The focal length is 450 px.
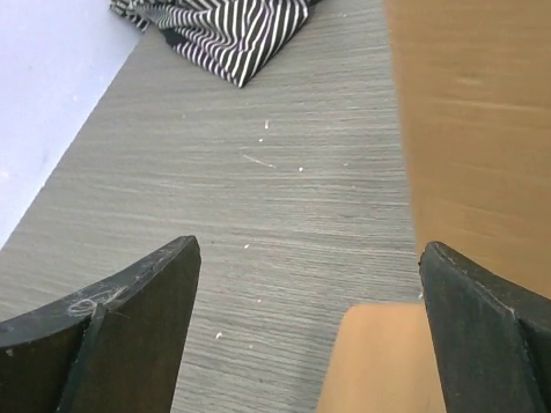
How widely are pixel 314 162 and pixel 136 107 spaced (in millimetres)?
244

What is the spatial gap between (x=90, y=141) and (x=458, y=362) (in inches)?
18.45

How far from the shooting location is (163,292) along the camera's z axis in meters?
0.12

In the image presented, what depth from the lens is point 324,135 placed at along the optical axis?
36.1cm

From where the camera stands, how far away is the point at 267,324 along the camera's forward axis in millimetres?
293

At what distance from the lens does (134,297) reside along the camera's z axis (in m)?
0.10

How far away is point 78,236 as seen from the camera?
42.0cm

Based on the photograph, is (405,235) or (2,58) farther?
(2,58)

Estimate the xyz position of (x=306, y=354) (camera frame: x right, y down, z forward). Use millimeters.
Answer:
(19, 88, 272)

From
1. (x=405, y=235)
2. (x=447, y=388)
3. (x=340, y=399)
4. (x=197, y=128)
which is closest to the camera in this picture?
(x=447, y=388)

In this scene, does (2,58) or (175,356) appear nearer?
(175,356)

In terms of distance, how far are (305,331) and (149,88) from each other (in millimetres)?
346

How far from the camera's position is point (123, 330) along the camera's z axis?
9.7 cm

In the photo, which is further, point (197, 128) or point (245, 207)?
point (197, 128)

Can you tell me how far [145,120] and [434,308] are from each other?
1.331 ft

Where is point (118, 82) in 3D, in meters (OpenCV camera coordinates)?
(-0.184, -0.146, 0.544)

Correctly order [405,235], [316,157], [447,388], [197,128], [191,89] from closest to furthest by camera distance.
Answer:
1. [447,388]
2. [405,235]
3. [316,157]
4. [197,128]
5. [191,89]

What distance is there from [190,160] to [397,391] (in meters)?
0.26

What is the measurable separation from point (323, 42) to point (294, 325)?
10.80 inches

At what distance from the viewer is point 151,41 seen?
1.860 ft

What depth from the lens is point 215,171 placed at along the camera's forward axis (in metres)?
0.39

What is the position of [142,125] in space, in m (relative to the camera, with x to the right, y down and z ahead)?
(-0.135, -0.083, 0.474)

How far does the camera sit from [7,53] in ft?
1.65
